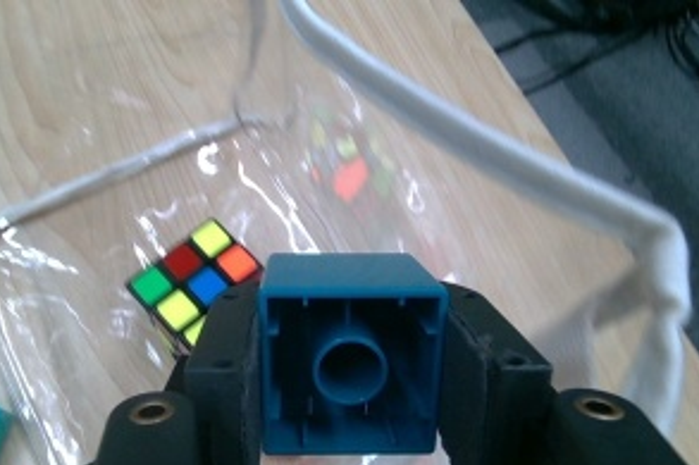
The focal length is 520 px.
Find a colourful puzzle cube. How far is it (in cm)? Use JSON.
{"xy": [208, 263], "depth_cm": 25.3}
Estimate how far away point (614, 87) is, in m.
1.360
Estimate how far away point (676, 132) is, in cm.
132.5
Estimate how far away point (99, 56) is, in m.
0.368
